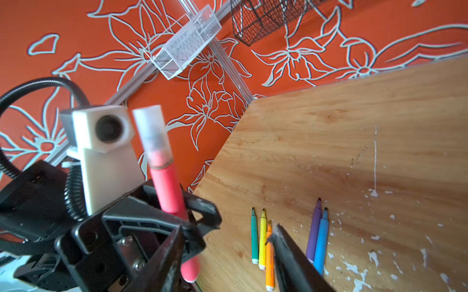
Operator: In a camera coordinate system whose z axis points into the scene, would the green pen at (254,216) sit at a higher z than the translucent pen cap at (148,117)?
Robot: yes
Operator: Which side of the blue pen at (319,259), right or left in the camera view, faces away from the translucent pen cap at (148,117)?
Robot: right
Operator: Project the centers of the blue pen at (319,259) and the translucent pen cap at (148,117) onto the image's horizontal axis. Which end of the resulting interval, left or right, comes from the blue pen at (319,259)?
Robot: right
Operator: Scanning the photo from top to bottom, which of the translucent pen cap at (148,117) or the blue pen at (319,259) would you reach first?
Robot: the translucent pen cap
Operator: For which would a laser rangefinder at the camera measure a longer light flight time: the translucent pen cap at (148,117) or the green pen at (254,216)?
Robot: the green pen
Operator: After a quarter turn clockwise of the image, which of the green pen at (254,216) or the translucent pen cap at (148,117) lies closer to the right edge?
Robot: the translucent pen cap
